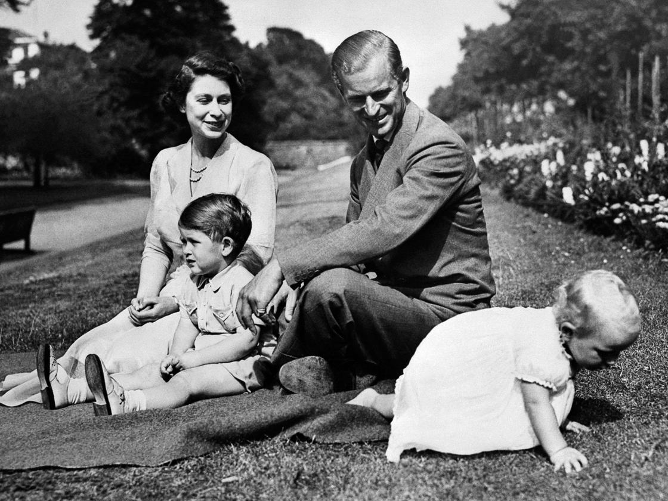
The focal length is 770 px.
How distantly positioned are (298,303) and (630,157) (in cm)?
704

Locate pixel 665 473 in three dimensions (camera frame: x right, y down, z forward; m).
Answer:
(1.10, 0.74, 2.58)

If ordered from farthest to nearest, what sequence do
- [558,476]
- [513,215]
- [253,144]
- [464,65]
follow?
[464,65], [253,144], [513,215], [558,476]

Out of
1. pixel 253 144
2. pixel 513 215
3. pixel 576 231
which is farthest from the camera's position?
pixel 253 144

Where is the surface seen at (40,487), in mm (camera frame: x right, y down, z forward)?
(-1019, 822, 2659)

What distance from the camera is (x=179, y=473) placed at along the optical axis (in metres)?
2.76

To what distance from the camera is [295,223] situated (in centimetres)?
1204

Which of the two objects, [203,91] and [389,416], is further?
[203,91]

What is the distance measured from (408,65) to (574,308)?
1.26 m

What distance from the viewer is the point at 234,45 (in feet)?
119

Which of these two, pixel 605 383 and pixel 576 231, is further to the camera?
pixel 576 231

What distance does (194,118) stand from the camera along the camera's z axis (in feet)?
13.9

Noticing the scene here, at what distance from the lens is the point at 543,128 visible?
1673 cm

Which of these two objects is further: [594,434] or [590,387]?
[590,387]

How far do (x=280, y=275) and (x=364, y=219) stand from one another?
0.41 m

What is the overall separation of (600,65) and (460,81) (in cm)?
2279

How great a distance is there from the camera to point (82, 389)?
3.57 metres

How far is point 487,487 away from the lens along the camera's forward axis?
2.55 m

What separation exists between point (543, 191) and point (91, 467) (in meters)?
8.77

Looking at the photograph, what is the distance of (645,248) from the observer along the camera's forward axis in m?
6.81

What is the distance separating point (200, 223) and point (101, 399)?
97cm

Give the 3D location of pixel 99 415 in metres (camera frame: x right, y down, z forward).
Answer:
(-0.99, 0.70, 3.25)

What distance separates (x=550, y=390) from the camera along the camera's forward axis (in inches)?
109
